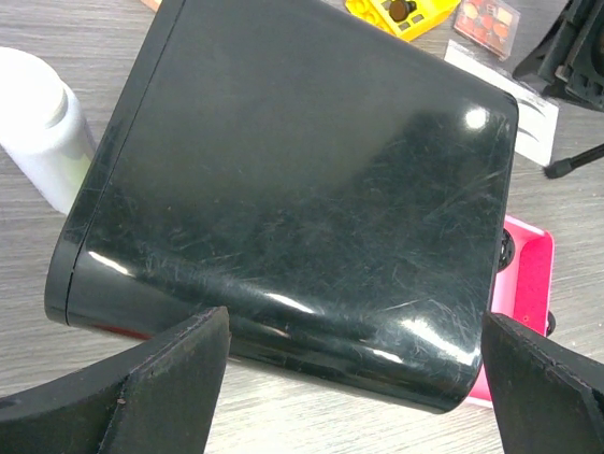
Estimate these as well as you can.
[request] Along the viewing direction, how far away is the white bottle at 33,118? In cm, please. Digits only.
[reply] 21.9
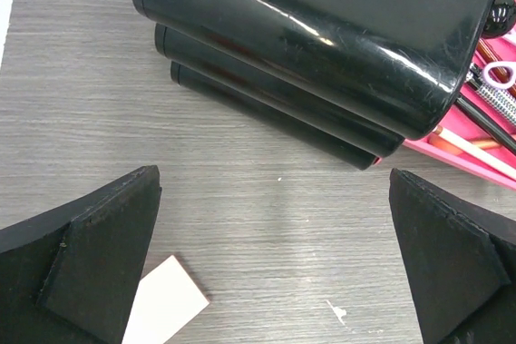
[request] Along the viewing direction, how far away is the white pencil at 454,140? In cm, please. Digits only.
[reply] 30.2
